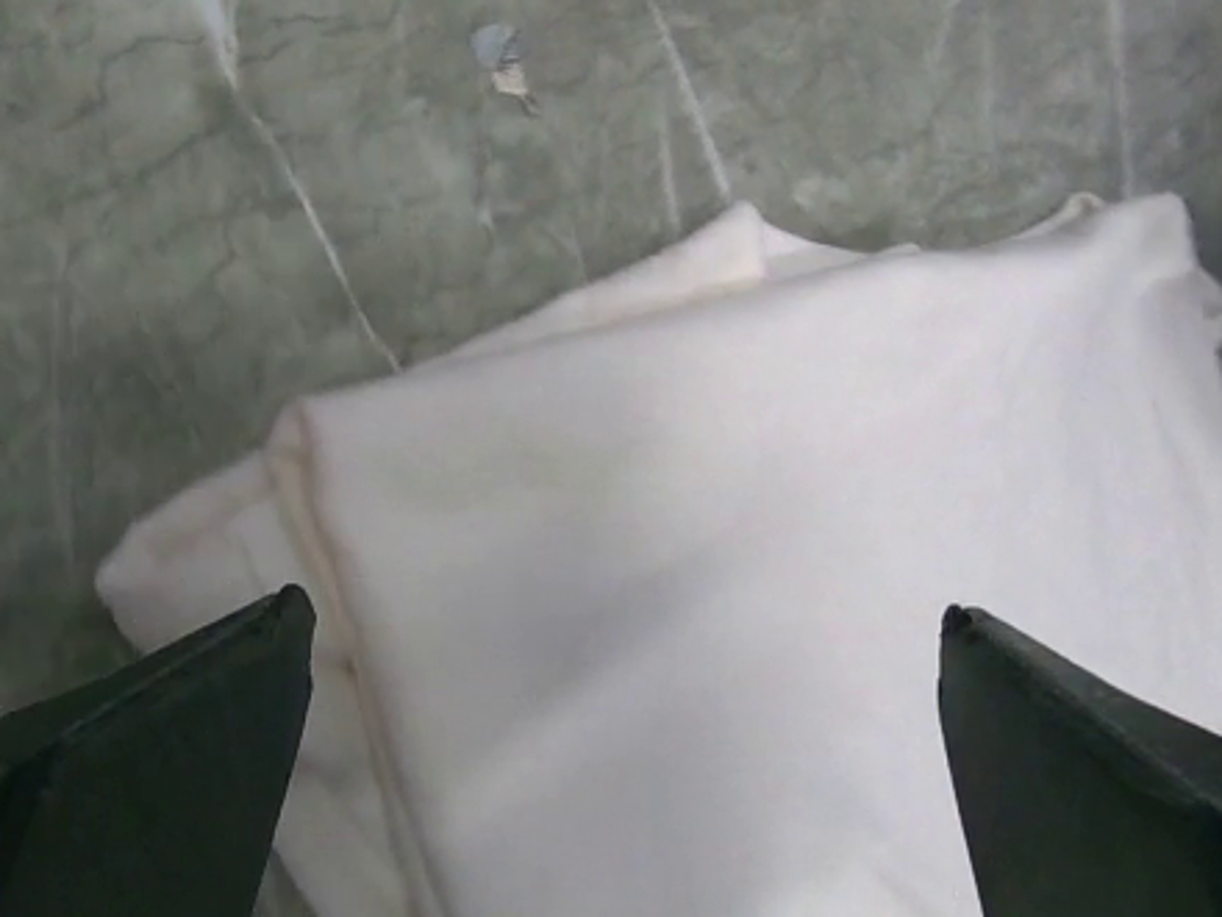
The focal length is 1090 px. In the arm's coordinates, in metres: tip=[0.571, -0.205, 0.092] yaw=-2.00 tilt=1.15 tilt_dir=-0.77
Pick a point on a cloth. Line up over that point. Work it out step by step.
Cloth: at (623, 843)
Spot straight below the gripper: (444, 631)
Offset right in the image ≈ 0.039 m
Offset up in the image ≈ -0.039 m
Image right, in the arm's axes = (cos(yaw), sin(yaw)) = (cos(-2.00), sin(-2.00)) = (-0.416, -0.909)
Image up, in the arm's axes = (-sin(yaw), cos(yaw)) = (0.909, -0.416)
Move = offset right × image right + offset up × image up = 0.039 × (-0.416, -0.909) + (-0.039) × (0.909, -0.416) = (-0.052, -0.019) m
New position = tip + move = (0.571, -0.205) + (-0.052, -0.019) = (0.519, -0.224) m
Distance to move = √((-0.052)² + (-0.019)²) = 0.055 m
Lined up before the move (within 0.02 m)? 0.055 ≥ 0.02, so no
